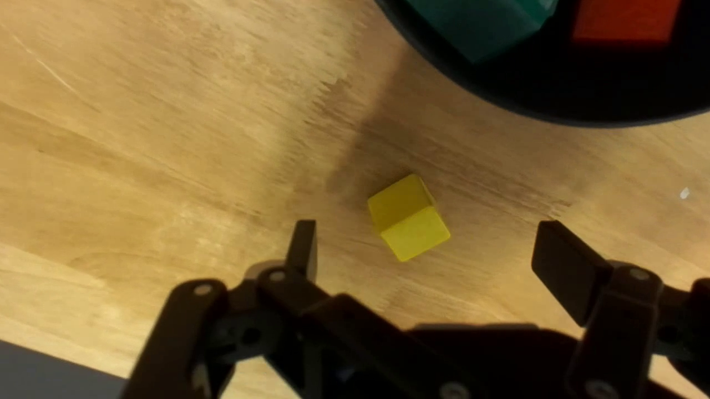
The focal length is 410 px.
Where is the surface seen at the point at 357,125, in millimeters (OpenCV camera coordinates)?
(0, -35, 185)

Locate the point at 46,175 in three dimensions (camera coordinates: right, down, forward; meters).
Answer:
(-0.147, -0.013, 0.193)

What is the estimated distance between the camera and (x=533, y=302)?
0.231 meters

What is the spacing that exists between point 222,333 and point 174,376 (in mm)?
26

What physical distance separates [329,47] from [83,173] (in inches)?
5.15

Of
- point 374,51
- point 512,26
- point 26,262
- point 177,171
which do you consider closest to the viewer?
point 512,26

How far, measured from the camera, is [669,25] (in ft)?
0.416

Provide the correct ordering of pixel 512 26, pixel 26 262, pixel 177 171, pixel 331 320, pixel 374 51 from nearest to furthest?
pixel 331 320
pixel 512 26
pixel 374 51
pixel 177 171
pixel 26 262

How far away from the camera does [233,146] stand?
0.617 feet

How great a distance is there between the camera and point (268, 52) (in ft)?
0.559

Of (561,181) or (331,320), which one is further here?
(561,181)

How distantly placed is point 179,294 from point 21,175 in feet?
0.488

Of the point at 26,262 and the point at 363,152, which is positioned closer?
the point at 363,152

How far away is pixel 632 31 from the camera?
5.14 inches

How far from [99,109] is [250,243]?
0.091 meters

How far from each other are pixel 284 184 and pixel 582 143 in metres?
0.141

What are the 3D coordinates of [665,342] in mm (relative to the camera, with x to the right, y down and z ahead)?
(87, 40, 115)

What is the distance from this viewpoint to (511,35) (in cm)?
11.0

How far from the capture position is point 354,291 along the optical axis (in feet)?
0.741

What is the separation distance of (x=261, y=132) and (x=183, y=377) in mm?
126

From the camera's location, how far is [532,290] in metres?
0.227

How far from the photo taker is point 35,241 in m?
0.209
